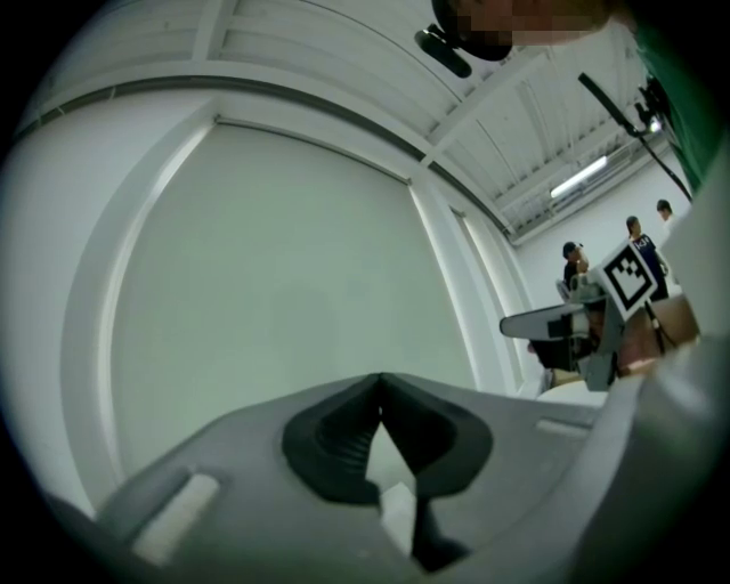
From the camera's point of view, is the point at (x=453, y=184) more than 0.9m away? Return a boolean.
True
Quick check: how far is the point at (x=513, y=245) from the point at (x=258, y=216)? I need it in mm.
5215mm
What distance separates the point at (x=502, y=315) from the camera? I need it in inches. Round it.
68in
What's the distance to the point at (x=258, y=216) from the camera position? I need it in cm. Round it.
61cm
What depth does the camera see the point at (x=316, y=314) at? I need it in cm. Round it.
59cm
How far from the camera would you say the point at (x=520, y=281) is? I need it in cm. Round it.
233cm
